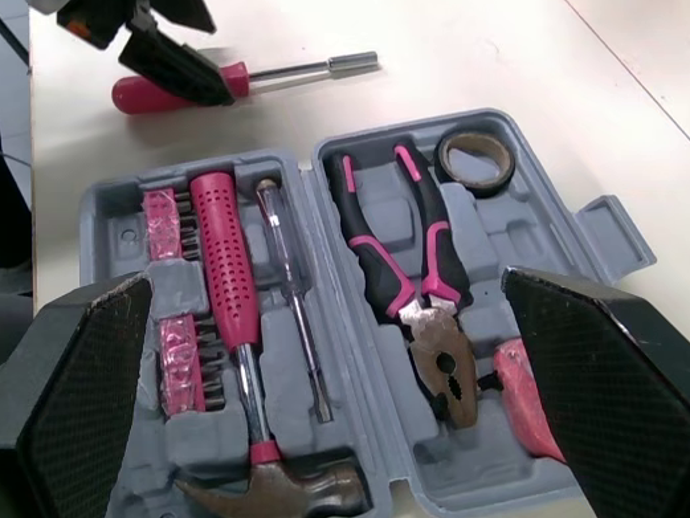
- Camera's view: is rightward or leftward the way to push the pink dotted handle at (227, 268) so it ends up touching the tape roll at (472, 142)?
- rightward
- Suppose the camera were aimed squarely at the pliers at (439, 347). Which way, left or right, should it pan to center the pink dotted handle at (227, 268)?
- left
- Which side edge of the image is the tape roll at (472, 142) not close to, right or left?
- left
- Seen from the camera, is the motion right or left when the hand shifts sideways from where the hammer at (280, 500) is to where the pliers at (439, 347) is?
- right
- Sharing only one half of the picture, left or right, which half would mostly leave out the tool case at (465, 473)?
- left
